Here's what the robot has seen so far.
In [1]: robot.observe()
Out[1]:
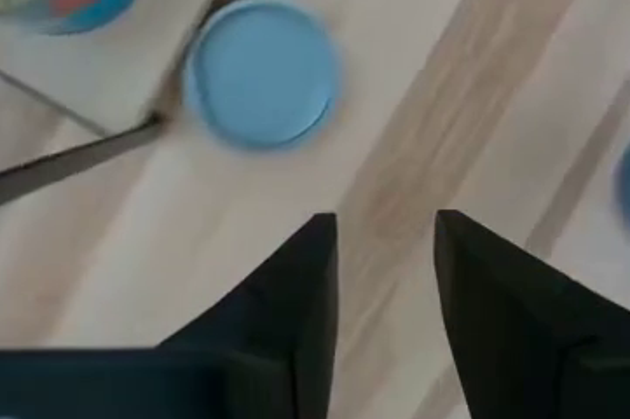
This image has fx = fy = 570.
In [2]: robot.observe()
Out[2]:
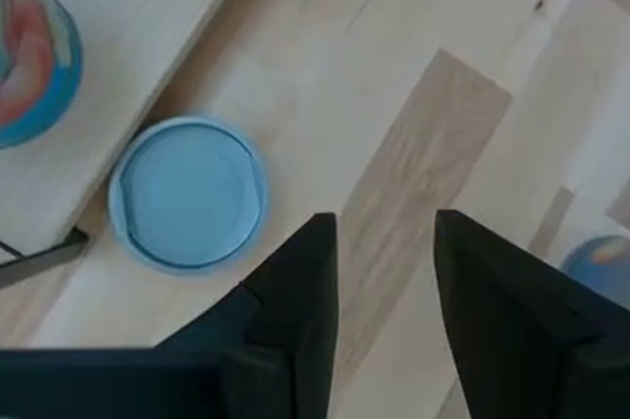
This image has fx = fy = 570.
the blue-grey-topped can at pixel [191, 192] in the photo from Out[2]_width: 6.4 cm
